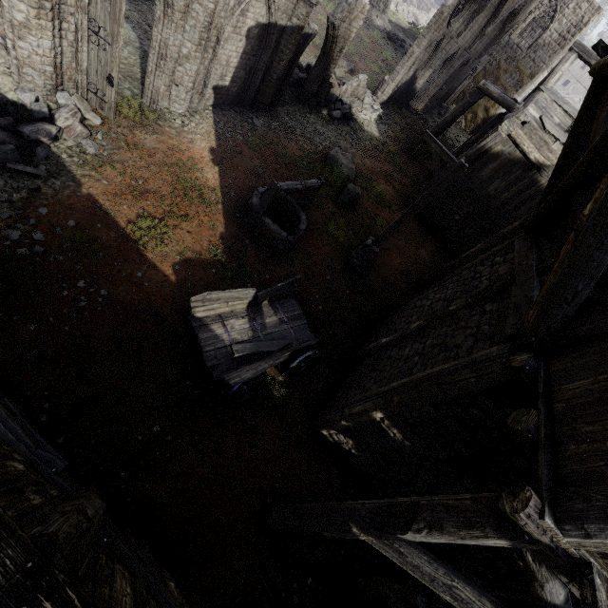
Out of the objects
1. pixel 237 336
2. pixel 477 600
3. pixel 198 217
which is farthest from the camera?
pixel 198 217

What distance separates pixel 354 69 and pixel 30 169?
24209mm

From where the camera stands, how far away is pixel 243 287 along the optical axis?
8.64 m

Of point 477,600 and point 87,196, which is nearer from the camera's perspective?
point 477,600

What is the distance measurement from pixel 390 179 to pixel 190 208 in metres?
11.5

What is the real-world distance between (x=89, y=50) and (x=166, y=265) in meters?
5.89

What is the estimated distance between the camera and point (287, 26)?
10.9m

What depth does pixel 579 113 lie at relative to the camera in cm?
614

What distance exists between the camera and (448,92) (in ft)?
89.7

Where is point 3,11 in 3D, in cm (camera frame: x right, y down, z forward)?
(-631, -613, 638)

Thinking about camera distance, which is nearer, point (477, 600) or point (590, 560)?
point (590, 560)

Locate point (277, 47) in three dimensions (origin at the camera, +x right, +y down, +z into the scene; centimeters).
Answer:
(-98, -961, 1141)

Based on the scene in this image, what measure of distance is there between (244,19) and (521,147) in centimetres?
1167

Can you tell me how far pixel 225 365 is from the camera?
6.43 meters

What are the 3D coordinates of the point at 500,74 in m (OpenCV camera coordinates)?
(17.98, -21.03, 27.86)

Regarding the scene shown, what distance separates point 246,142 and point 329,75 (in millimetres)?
6662

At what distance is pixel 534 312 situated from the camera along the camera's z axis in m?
4.07

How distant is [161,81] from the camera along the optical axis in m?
9.51

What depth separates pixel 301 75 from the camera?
15438 mm

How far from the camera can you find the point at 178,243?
8.21 metres

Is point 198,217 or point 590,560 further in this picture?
point 198,217

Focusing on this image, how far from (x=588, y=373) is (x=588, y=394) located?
301 mm

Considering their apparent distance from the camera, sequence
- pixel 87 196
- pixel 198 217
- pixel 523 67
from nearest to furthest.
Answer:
pixel 87 196 < pixel 198 217 < pixel 523 67
